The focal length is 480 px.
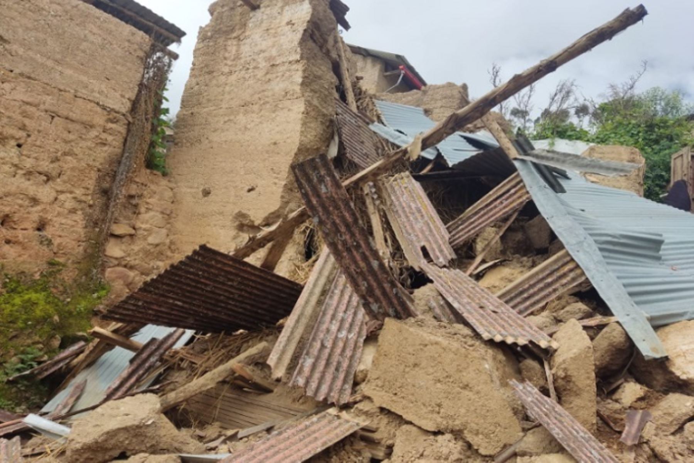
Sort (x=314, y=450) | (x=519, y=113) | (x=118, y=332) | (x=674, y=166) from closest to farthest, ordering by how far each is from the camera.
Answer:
1. (x=314, y=450)
2. (x=118, y=332)
3. (x=674, y=166)
4. (x=519, y=113)

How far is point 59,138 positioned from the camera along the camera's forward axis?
5227 mm

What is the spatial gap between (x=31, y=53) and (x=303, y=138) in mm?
3043

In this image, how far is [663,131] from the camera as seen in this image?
46.0ft

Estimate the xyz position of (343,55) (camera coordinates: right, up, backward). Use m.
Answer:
(-0.05, 2.88, -7.89)

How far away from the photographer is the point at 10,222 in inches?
190

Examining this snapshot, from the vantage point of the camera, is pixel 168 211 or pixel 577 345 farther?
pixel 168 211

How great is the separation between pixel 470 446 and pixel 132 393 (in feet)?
9.24

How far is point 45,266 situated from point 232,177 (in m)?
2.32

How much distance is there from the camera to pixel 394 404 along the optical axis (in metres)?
3.13

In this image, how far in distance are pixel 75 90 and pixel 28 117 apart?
61cm

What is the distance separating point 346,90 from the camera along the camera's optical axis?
25.5 ft

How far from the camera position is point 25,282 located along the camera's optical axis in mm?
4859

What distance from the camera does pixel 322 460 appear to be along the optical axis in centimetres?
285

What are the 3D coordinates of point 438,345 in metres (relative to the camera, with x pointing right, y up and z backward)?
(0.59, -0.73, -3.10)

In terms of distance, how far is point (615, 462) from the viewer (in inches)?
96.3

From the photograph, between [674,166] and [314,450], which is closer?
[314,450]

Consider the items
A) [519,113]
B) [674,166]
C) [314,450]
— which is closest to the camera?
[314,450]

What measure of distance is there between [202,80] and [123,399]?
5.11 meters

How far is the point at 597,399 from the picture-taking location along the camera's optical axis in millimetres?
3211

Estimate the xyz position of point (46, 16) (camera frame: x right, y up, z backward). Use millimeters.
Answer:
(-3293, 2357, -5270)

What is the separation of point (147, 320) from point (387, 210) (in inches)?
102
